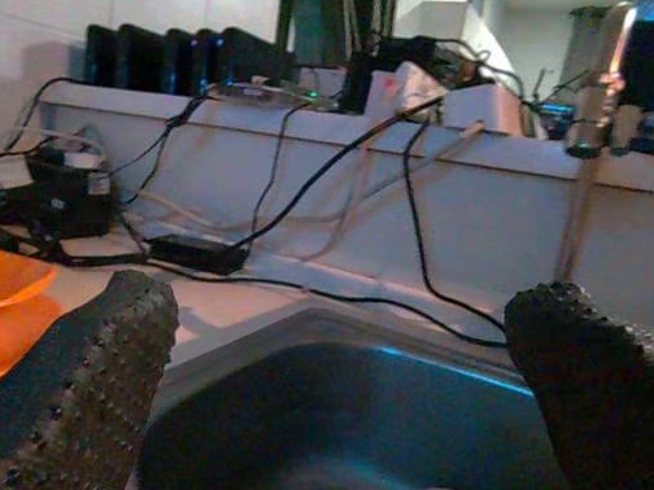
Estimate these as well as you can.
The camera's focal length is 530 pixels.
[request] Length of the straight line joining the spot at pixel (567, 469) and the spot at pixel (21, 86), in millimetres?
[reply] 1009 mm or so.
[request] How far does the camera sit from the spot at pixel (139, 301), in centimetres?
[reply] Depth: 8 cm.
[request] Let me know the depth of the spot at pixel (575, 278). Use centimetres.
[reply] The camera is 55 cm from the spot at pixel (575, 278).
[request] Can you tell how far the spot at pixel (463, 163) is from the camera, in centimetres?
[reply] Around 58 cm.
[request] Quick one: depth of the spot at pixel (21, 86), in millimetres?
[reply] That's 867 mm.
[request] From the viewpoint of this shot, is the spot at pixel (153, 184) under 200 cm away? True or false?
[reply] true
